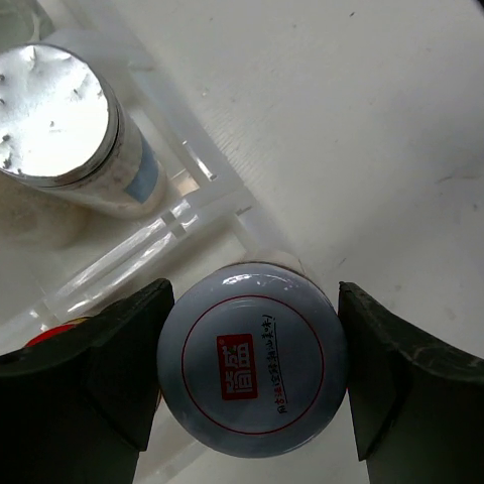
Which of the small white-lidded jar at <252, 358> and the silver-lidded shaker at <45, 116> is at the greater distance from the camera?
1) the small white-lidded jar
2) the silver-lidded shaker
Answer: 2)
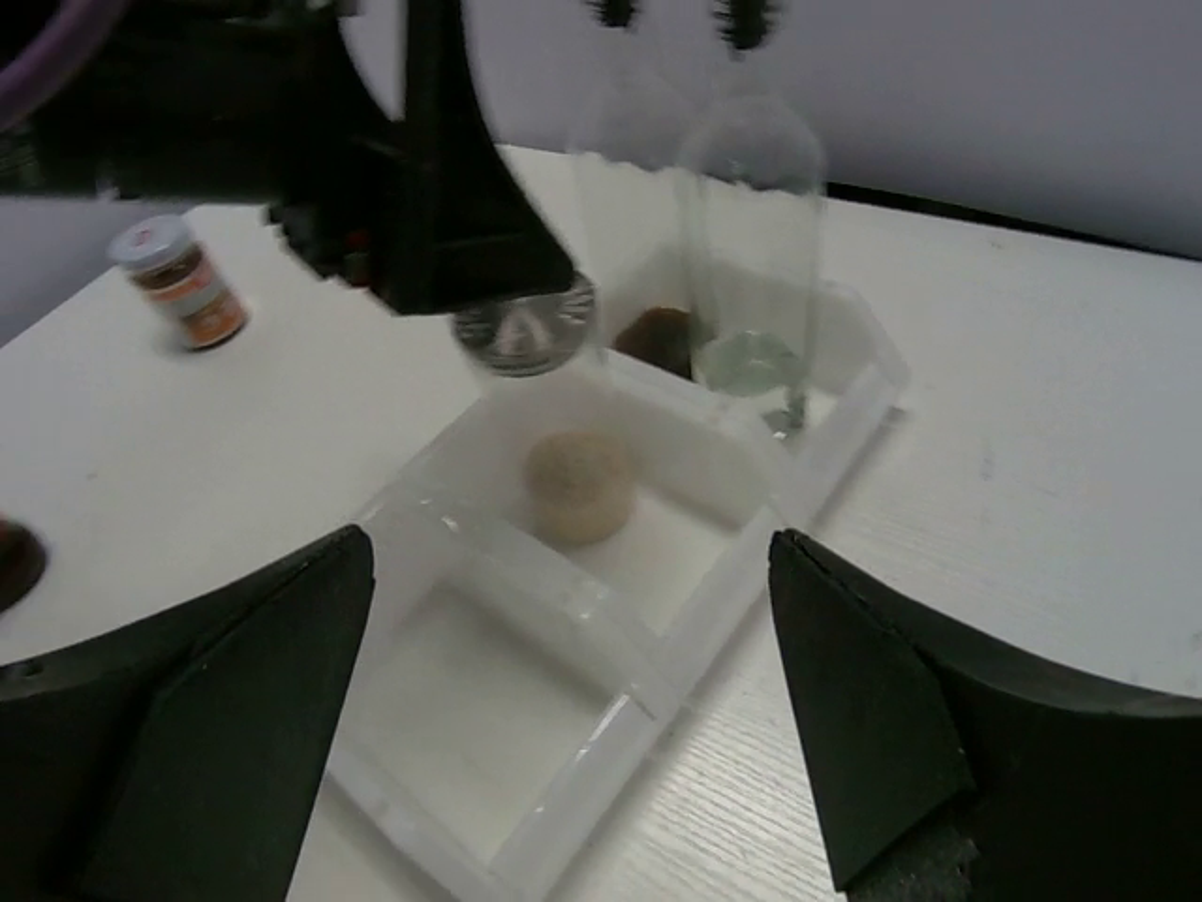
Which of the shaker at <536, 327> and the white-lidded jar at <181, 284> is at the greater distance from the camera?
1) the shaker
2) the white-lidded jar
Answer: 2)
